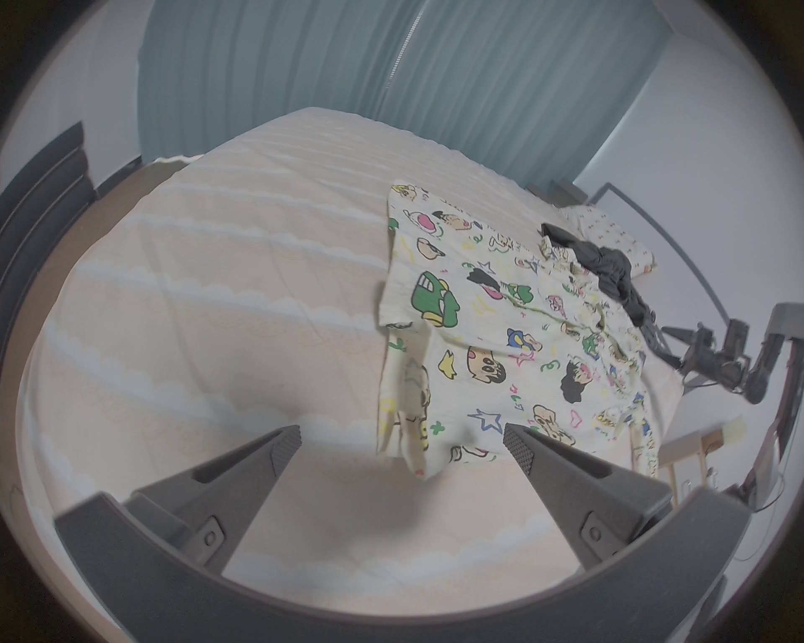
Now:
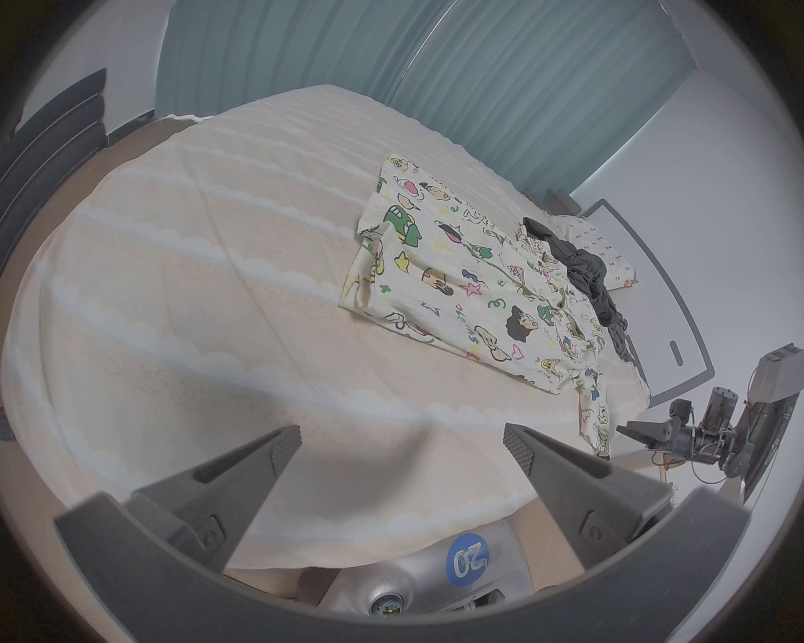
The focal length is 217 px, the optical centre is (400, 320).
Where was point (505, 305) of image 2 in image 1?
[559, 366]
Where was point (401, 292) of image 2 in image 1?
[454, 414]
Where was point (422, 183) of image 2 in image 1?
[437, 213]
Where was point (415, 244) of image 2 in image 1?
[454, 321]
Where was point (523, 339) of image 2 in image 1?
[579, 398]
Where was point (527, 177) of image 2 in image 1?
[528, 171]
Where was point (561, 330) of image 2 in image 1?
[606, 357]
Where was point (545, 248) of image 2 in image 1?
[570, 256]
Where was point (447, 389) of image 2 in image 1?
[513, 507]
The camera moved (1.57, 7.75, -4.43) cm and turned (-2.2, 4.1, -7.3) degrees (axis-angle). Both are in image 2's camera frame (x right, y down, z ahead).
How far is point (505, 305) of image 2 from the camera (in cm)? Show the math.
Same point in image 1: (559, 366)
Lens distortion: too large to triangulate
Depth by eye ≈ 26.4 cm
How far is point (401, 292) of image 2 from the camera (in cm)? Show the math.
Same point in image 1: (454, 414)
Lens distortion: small
Corrected for the turn = (454, 414) rotated by (2.2, -4.1, 7.3) degrees = (426, 408)
Disparity in y = 408 - 292 = 116 px
Pixels from centre = 408 - 320 = 88 px
Depth = (focal length × move down - pixels from centre × move ahead) / disparity = (217 × 7.75 - 88 × (-4.43)) / 116 = (1681.75 - (-389.84)) / 116 = 2071.59 / 116 = 17.9 cm
